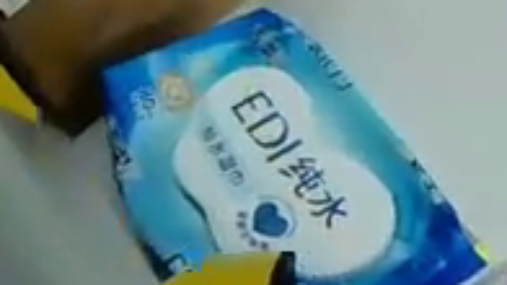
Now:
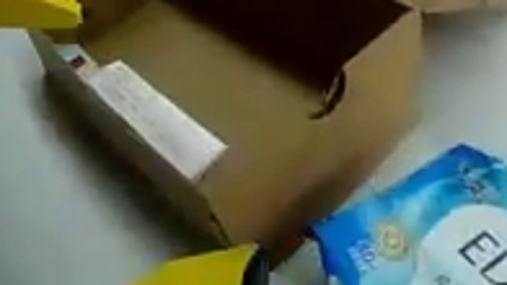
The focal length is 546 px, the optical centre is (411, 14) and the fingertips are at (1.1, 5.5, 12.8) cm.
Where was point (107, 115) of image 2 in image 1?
out of view
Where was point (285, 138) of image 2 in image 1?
out of view
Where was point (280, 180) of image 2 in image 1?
[87, 23]
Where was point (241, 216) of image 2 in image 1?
[42, 52]
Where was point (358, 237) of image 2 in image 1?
[141, 83]
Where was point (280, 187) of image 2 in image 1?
[87, 31]
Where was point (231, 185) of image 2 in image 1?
[37, 24]
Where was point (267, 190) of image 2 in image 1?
[73, 32]
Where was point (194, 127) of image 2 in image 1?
out of view
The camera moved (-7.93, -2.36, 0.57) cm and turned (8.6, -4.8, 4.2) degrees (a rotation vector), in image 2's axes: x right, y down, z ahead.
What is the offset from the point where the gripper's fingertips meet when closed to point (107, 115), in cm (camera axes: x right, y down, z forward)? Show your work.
Same point in image 1: out of view, so can't triangulate
Depth by eye ≈ 27.5 cm
Right of the camera ≈ -17.5 cm
Down from the camera ≈ 5.8 cm
Offset = (right, down, depth) - fingertips = (-17.5, 5.8, 27.5) - (1.1, 5.5, 12.8) = (-18.6, 0.3, 14.7) cm
If I closed now, would that point be between the fingertips? no
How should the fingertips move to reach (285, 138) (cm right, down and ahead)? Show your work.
Same point in image 1: out of view, so can't triangulate
Depth by eye ≈ 23.5 cm
Right of the camera ≈ -5.6 cm
Down from the camera ≈ 5.6 cm
Offset = (right, down, depth) - fingertips = (-5.6, 5.6, 23.5) - (1.1, 5.5, 12.8) = (-6.7, 0.1, 10.7) cm
If I closed now, would that point be between the fingertips? no
